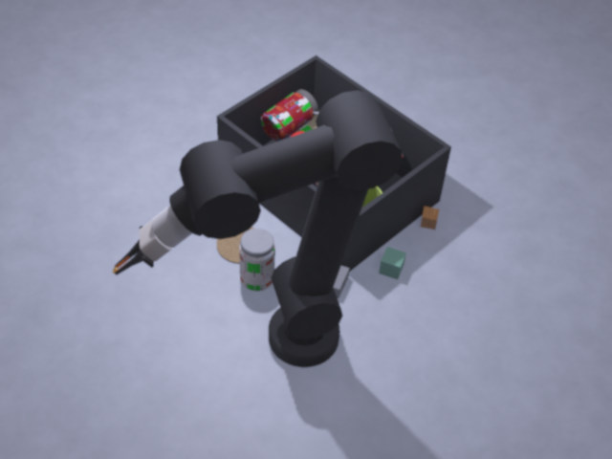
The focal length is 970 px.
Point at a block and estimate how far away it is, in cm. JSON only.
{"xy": [341, 280], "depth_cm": 197.0}
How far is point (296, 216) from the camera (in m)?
2.046
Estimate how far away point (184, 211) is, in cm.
151.4
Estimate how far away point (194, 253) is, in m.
2.040
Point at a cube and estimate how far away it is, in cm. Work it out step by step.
Location: (392, 263)
Edges: (388, 275), (396, 250)
Apparent size = sqrt((396 - 388)**2 + (275 - 250)**2) = 26 px
Physical size ~ 5.5 cm
Distance = focal length * physical size / apparent size = 970 * 5.5 / 26 = 205.2 cm
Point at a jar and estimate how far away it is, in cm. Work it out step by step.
Location: (289, 115)
Edges: (266, 132), (313, 98)
Apparent size = sqrt((313 - 266)**2 + (132 - 98)**2) = 58 px
Physical size ~ 12.9 cm
Distance = focal length * physical size / apparent size = 970 * 12.9 / 58 = 215.7 cm
